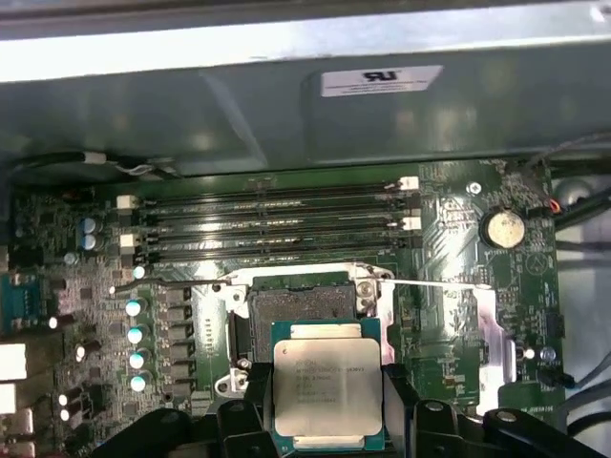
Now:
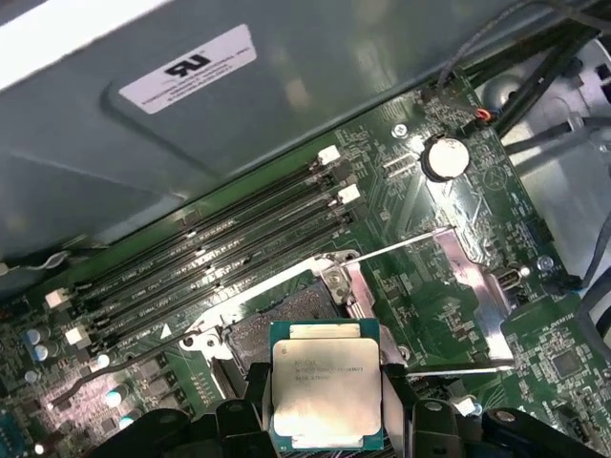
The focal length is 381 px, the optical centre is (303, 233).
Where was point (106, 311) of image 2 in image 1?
[157, 231]
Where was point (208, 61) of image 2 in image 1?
[395, 78]
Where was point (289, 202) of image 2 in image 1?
[355, 208]
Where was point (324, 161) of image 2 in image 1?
[402, 187]
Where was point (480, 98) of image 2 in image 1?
[553, 191]
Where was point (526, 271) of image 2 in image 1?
[531, 353]
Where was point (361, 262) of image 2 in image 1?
[394, 285]
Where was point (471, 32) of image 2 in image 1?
[576, 134]
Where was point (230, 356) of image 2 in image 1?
[247, 316]
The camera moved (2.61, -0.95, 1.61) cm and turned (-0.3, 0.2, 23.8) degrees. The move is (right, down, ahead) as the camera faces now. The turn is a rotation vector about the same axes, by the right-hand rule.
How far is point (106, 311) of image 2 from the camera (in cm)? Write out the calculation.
In image 1: (157, 231)
Lens distortion: small
With the camera's turn undone = (157, 231) rotated by (0.3, -0.2, -23.8) degrees = (167, 288)
Shift in x = 167 − 106 = 61 px
Pixels from centre = 167 − 303 = -136 px
Depth = (focal length × move right − pixels from centre × move ahead) ÷ shift = (381 × 2.61 − (-136) × 1.61) ÷ 61 = (994.41 − (-218.96)) ÷ 61 = 1213.37 ÷ 61 = 19.9 cm
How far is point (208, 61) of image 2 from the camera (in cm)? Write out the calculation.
In image 1: (395, 78)
Lens distortion: small
With the camera's turn undone = (395, 78) rotated by (0.3, -0.2, -23.8) degrees = (323, 52)
Shift in x = 323 − 208 = 115 px
Pixels from centre = 323 − 303 = 20 px
Depth = (focal length × move right − pixels from centre × move ahead) ÷ shift = (381 × 2.61 − 20 × 1.61) ÷ 115 = (994.41 − 32.2) ÷ 115 = 962.21 ÷ 115 = 8.4 cm
